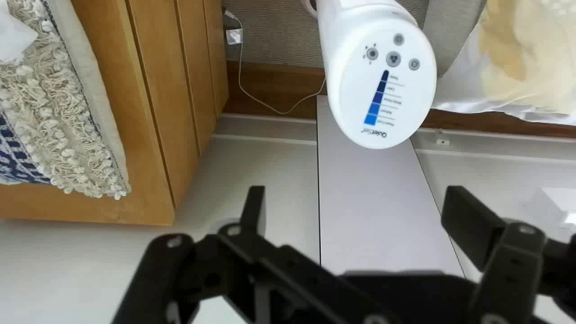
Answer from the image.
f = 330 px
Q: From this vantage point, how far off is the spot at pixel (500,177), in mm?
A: Approximately 1198 millimeters.
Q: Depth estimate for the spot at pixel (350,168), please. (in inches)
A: Approximately 40.3 inches.
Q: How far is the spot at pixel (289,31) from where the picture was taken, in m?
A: Approximately 1.231 meters.
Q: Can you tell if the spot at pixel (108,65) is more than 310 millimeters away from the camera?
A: Yep.
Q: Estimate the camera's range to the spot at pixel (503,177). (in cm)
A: Approximately 119.9 centimeters.
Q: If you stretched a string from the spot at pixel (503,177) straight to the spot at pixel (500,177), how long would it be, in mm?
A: Approximately 14 millimeters.
